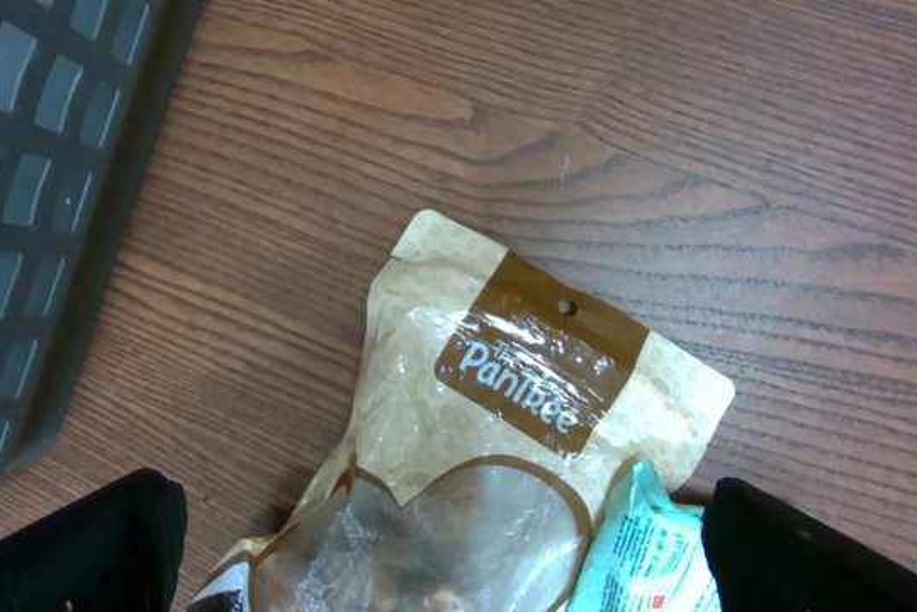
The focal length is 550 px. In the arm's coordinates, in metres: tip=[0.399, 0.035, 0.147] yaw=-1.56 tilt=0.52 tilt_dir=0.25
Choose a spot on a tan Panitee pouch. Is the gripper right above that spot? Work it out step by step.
Tan Panitee pouch: pixel (528, 393)
Where the gripper would land: (478, 405)
Offset right in the image ≈ 0.021 m
Offset up in the image ≈ 0.005 m
Image right, in the arm's axes = (cos(yaw), sin(yaw)) = (cos(-1.56), sin(-1.56)) = (0.011, -1.000)
Image up, in the arm's axes = (-sin(yaw), cos(yaw)) = (1.000, 0.011)
Move = offset right · image right + offset up · image up = 0.021 · (0.011, -1.000) + 0.005 · (1.000, 0.011) = (0.005, -0.021) m
Goal = tip + move = (0.399, 0.035) + (0.005, -0.021) = (0.404, 0.014) m
Length of the move = √(0.005² + (-0.021)²) = 0.022 m
Lined up (within 0.02 m)? 0.022 ≥ 0.02, so no
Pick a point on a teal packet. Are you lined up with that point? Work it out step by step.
Teal packet: pixel (646, 572)
Where the gripper would land: (478, 405)
Offset right in the image ≈ 0.063 m
Offset up in the image ≈ -0.060 m
Image right, in the arm's axes = (cos(yaw), sin(yaw)) = (cos(-1.56), sin(-1.56)) = (0.011, -1.000)
Image up, in the arm's axes = (-sin(yaw), cos(yaw)) = (1.000, 0.011)
Move = offset right · image right + offset up · image up = 0.063 · (0.011, -1.000) + (-0.060) · (1.000, 0.011) = (-0.059, -0.064) m
Goal = tip + move = (0.399, 0.035) + (-0.059, -0.064) = (0.340, -0.029) m
Length of the move = √((-0.059)² + (-0.064)²) = 0.087 m
Lined up (within 0.02 m)? 0.087 ≥ 0.02, so no
